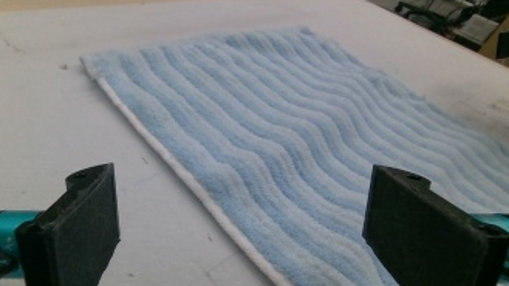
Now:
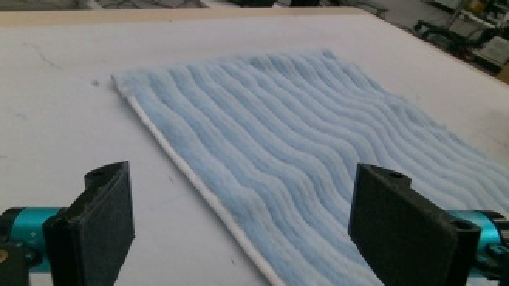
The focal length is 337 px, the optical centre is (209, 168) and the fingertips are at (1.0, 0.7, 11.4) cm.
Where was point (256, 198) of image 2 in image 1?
[232, 174]
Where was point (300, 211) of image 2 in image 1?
[279, 184]
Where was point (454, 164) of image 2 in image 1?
[433, 134]
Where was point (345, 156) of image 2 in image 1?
[324, 129]
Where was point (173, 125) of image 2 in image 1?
[146, 105]
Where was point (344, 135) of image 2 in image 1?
[323, 108]
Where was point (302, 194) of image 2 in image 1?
[280, 167]
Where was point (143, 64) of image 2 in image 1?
[113, 46]
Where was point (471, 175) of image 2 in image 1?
[450, 143]
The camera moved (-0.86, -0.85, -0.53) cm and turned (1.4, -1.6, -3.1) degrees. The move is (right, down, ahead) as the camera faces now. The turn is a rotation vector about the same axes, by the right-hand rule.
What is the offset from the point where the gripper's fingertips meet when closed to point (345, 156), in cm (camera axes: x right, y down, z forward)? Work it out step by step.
Same point in image 1: (324, 129)
Lens distortion: small, but there's too little parallax to triangulate reliably
Depth by eye ≈ 24.3 cm
Right of the camera = (x - centre x) * depth / focal length = (345 - 209) * 24.3 / 337 = 9.8 cm
Down from the camera = (y - centre y) * depth / focal length = (156 - 168) * 24.3 / 337 = -0.9 cm
Offset = (right, down, depth) - fingertips = (9.8, -0.9, 24.3) - (1.0, 0.7, 11.4) = (8.8, -1.6, 12.9) cm
Would closing now pinch that exact spot? no
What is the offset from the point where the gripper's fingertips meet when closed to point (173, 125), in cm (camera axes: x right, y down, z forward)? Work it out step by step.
Same point in image 1: (146, 105)
Lens distortion: small
Without the rotation = (146, 105) rotated by (-1.4, 1.6, 3.1) degrees = (159, 111)
Shift in x = 159 - 173 = -14 px
Pixels from centre = 159 - 209 = -50 px
Depth = (focal length * move right - pixels from centre * move ahead) / shift = (337 * (-0.86) - (-50) * (-0.53)) / (-14) = (-289.82 - 26.5) / (-14) = -316.32 / (-14) = 22.6 cm
Right of the camera = (x - centre x) * depth / focal length = (173 - 209) * 22.6 / 337 = -2.4 cm
Down from the camera = (y - centre y) * depth / focal length = (125 - 168) * 22.6 / 337 = -2.9 cm
Offset = (right, down, depth) - fingertips = (-2.4, -2.9, 22.6) - (1.0, 0.7, 11.4) = (-3.4, -3.6, 11.2) cm
Would closing now pinch that exact spot? no
